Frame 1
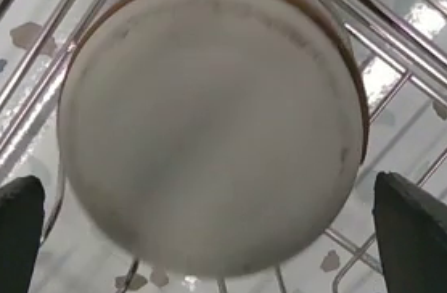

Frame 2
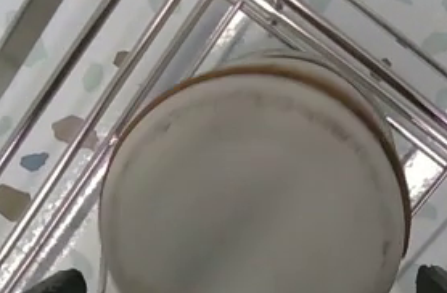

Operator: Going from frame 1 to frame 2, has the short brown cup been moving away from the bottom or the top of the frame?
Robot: The top
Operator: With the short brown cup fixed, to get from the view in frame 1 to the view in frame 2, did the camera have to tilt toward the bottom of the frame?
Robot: No
